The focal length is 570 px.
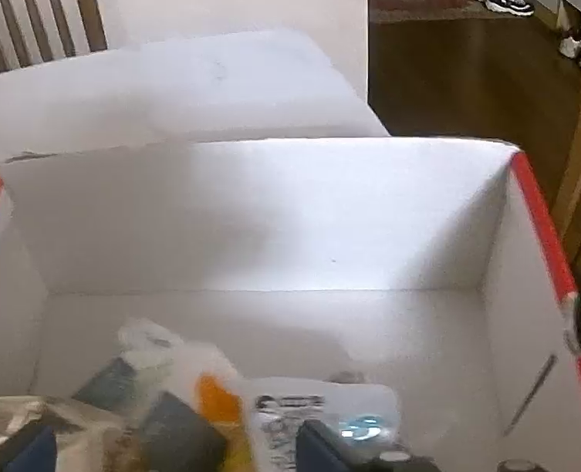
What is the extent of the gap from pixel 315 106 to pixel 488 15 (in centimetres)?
237.5

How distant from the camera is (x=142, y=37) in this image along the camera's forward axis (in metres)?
1.247

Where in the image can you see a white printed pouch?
(292,465)

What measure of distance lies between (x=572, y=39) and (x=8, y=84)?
2.302 m

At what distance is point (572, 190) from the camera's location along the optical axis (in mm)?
768

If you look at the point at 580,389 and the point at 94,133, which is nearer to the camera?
the point at 580,389

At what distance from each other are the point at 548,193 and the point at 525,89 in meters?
0.605

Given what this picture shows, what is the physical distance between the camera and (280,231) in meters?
0.317

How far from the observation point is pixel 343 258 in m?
0.331

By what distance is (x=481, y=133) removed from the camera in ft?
5.967

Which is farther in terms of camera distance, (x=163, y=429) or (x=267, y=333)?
(x=267, y=333)

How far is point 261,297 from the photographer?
1.140 ft

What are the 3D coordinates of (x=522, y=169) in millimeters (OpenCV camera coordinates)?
(116, -35, 267)

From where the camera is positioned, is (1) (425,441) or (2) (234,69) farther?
(2) (234,69)

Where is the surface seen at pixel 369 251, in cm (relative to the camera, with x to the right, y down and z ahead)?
(4.6, 0.8, 32.7)

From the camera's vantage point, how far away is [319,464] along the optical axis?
0.380 feet

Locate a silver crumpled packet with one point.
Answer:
[68, 465]

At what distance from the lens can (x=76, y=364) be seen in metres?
0.314

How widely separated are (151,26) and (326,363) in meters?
1.122
